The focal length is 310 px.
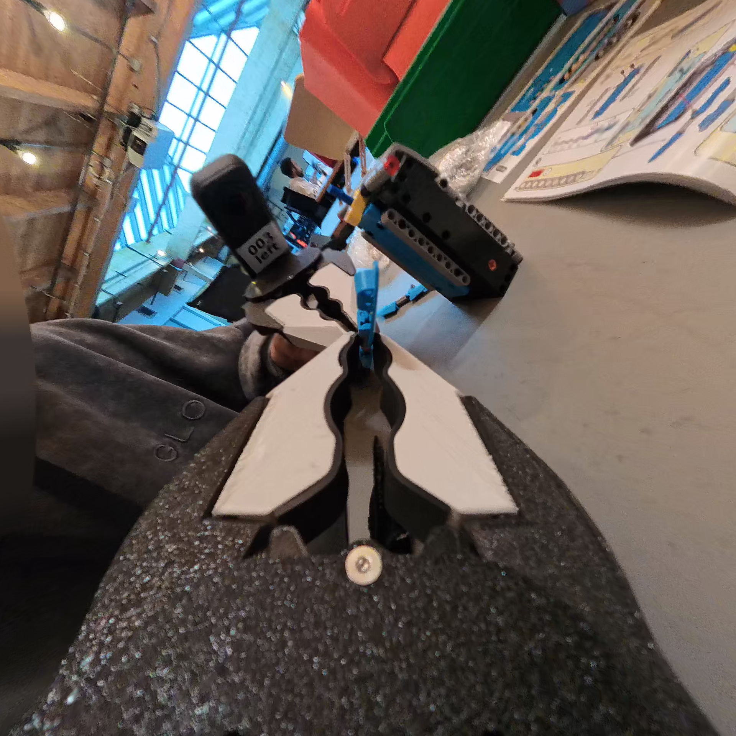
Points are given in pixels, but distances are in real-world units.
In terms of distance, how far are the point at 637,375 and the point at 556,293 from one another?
0.227 ft

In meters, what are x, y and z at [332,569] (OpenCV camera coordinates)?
(-0.006, 0.033, 0.051)

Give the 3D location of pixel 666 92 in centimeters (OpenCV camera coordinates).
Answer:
(15.8, -14.5, 16.3)

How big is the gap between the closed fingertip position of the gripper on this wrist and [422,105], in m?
0.401

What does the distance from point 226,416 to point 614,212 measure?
388mm

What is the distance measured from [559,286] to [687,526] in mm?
127

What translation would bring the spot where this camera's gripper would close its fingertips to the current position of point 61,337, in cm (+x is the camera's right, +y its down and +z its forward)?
(-30.6, -1.5, 15.8)

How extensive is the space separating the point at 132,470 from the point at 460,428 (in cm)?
30.9

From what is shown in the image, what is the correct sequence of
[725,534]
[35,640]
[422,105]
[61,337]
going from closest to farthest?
1. [725,534]
2. [35,640]
3. [61,337]
4. [422,105]

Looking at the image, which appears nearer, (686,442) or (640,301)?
(686,442)

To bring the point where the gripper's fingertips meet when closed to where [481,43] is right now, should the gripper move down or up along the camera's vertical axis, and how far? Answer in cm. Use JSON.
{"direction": "up", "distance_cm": 37.1}

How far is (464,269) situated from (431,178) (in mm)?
58

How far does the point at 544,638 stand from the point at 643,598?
0.271 feet

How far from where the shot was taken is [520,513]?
0.208 ft

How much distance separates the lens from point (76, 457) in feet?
0.834

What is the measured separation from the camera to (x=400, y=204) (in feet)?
0.572

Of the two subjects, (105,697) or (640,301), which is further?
(640,301)

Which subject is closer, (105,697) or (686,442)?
(105,697)

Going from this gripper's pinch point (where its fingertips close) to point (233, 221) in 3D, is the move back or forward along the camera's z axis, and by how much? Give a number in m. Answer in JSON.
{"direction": "forward", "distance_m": 0.079}

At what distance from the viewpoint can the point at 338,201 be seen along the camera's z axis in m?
1.602

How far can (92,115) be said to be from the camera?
3.508 metres

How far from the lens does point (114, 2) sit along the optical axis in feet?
10.797

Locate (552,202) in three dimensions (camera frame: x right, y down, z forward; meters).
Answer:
(0.129, -0.116, 0.217)

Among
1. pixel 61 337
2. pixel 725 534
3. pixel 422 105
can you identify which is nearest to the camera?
pixel 725 534

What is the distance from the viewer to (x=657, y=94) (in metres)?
0.171

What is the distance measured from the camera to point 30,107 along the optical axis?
10.039 ft

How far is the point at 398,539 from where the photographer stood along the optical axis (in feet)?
0.590
